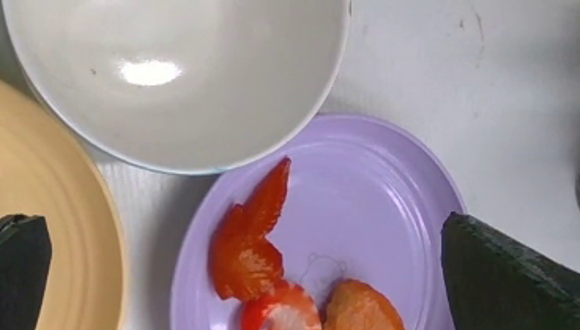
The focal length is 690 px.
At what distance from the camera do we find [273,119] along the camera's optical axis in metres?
0.313

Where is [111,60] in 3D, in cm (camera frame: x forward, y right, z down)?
(32.7, -8.7, -5.0)

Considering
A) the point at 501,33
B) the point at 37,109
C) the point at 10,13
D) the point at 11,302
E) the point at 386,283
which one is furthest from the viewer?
the point at 501,33

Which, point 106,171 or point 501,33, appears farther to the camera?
point 501,33

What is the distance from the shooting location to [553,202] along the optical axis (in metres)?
0.501

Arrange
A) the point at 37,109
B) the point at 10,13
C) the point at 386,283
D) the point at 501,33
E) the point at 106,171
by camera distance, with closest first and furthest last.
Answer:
the point at 10,13 < the point at 37,109 < the point at 106,171 < the point at 386,283 < the point at 501,33

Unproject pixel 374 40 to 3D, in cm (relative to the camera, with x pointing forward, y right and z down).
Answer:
(41.5, 5.0, -7.5)

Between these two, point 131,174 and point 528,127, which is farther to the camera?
point 528,127

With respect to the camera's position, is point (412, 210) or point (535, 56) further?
point (535, 56)

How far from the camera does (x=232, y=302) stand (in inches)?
14.53

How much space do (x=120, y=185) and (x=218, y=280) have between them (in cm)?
7.1

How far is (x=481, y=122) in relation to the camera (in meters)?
0.462

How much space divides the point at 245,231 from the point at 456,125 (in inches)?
6.73

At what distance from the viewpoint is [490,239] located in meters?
0.123

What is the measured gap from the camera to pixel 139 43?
0.334 metres

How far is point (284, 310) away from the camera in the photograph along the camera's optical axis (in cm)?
37.0

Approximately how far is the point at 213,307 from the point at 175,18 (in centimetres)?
15.2

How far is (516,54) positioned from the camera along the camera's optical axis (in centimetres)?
47.7

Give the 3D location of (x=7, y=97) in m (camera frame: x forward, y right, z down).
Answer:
(0.292, -0.124, -0.030)

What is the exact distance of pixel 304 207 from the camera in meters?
0.392

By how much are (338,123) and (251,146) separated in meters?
0.096

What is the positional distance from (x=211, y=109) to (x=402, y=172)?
13.8 cm

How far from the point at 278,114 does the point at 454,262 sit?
0.593 ft
